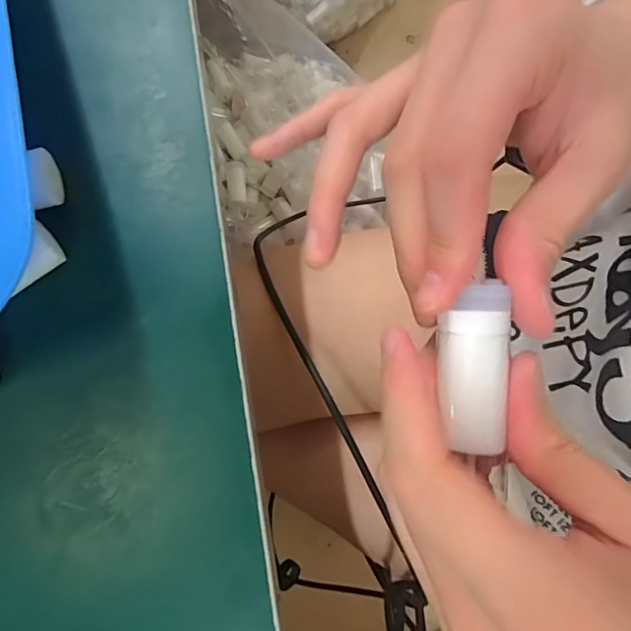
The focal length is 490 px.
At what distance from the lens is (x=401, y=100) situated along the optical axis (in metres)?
0.154

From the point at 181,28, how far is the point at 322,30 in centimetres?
73.8

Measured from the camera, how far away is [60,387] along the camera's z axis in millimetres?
178

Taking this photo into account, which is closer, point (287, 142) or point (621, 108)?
point (621, 108)

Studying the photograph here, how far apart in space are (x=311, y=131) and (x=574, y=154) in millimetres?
86

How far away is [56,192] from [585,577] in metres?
0.188

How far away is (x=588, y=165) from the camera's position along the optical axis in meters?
0.138

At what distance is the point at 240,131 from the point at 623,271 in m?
0.403

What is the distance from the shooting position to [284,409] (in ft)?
1.154

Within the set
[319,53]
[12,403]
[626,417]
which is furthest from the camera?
[319,53]

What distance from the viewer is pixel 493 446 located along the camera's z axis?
140mm

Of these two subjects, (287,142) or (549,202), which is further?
(287,142)

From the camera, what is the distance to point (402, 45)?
3.211ft

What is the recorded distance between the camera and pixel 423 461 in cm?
11.9

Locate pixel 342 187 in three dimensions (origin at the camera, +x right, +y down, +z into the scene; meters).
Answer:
(0.008, -0.040, 0.150)

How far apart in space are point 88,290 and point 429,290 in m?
0.126

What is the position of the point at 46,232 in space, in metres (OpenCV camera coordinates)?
(-0.096, -0.030, 0.168)

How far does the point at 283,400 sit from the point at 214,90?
39.9cm

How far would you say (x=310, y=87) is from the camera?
1.826ft

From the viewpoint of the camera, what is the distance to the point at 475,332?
137 mm

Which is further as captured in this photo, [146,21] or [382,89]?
[146,21]

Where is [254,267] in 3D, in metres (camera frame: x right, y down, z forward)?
(-0.043, -0.034, 0.331)

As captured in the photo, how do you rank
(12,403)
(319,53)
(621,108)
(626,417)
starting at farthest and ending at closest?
(319,53), (626,417), (12,403), (621,108)
